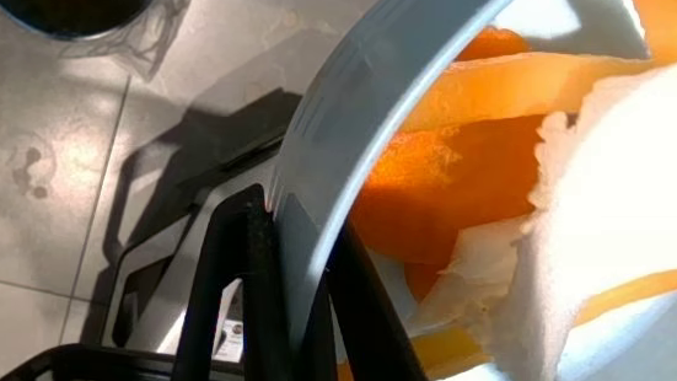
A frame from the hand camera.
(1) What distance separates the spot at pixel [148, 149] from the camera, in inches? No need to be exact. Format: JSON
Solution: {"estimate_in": 43}
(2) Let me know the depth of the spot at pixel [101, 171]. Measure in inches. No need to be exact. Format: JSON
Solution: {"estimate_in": 43}
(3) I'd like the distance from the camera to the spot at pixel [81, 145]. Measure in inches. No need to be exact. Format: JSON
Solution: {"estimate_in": 42}
